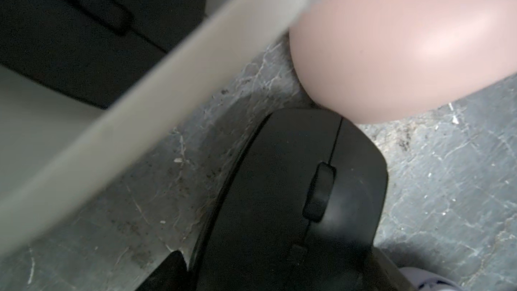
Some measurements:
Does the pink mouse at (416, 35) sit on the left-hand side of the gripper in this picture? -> no
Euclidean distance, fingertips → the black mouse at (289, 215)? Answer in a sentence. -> The separation between the fingertips and the black mouse at (289, 215) measures 0.029m.
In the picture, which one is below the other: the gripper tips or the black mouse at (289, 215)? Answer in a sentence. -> In the picture, the gripper tips are below the black mouse at (289, 215).
